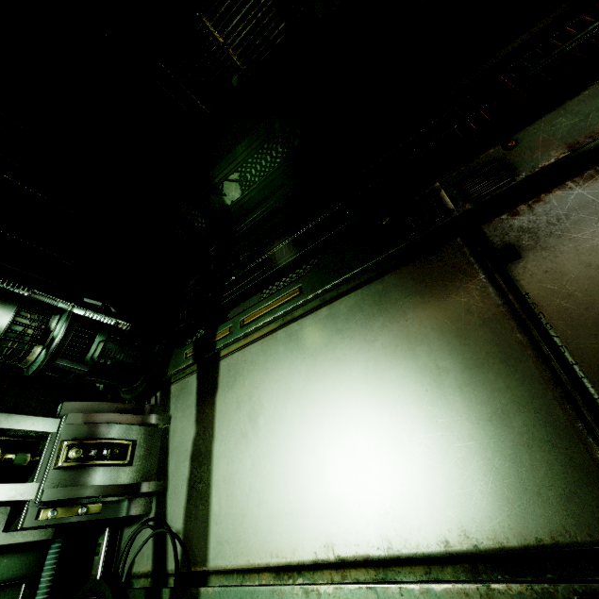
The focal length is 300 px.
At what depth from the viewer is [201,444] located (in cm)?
228

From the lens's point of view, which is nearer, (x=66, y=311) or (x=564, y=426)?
(x=564, y=426)

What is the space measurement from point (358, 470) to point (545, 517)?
28.6 inches

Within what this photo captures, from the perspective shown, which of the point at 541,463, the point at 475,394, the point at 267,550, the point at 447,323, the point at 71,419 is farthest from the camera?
the point at 71,419

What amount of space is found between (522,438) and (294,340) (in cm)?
133

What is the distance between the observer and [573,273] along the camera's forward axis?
1.29m

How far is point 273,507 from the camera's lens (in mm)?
1706

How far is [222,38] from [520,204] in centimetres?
334

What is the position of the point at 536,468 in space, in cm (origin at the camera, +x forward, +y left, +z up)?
(111, -88, -63)

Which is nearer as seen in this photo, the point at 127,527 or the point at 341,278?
the point at 341,278

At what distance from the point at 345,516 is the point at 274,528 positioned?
464mm

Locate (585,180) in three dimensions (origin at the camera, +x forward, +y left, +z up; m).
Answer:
(1.40, -1.33, 0.55)

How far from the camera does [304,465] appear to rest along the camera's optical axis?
1.69m

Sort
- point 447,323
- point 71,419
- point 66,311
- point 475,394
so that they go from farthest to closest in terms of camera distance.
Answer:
point 66,311 > point 71,419 > point 447,323 > point 475,394

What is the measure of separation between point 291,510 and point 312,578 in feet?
0.96

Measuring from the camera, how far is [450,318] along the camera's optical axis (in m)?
1.53

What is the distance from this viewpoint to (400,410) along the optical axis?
58.8 inches

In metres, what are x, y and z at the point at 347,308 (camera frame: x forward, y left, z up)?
(1.95, -0.31, -0.06)

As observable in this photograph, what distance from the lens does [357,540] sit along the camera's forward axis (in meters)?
1.38

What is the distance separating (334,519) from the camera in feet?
4.85

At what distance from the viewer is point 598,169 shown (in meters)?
1.39

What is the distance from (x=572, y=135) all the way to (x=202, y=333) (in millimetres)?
3008

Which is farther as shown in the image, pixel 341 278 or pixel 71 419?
pixel 71 419
